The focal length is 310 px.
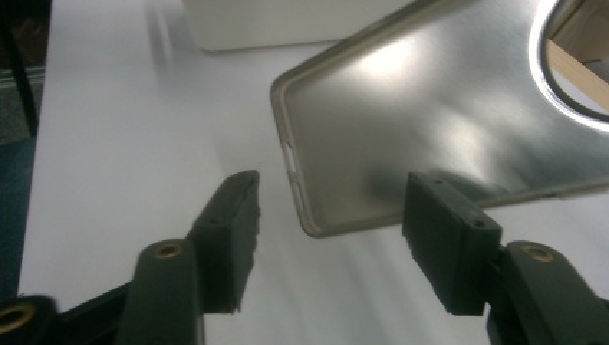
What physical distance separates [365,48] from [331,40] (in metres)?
0.202

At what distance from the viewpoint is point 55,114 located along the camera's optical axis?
0.231m

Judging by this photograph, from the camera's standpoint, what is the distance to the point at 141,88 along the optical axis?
0.842 feet

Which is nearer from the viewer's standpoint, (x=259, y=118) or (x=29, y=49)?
(x=259, y=118)

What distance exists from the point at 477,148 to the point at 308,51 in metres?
0.234

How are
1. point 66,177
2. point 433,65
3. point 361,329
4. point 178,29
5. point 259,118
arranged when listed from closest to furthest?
point 433,65
point 361,329
point 66,177
point 259,118
point 178,29

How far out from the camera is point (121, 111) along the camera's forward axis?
24.0 cm

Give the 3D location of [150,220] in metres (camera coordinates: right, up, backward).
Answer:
(-0.096, -0.030, -0.194)

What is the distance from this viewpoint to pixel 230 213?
76 mm

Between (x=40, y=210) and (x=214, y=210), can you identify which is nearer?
(x=214, y=210)

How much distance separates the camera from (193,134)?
0.776 feet

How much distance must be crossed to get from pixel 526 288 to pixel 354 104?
0.331ft

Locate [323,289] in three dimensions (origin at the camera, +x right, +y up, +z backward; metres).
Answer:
(0.012, -0.069, -0.183)

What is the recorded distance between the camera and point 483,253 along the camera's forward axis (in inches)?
2.84

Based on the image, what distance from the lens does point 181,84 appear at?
0.870 ft

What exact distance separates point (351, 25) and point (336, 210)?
237 mm

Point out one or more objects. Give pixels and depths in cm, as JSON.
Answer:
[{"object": "grey case", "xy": [433, 108], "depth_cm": 12.6}]

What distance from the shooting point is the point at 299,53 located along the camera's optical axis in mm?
309
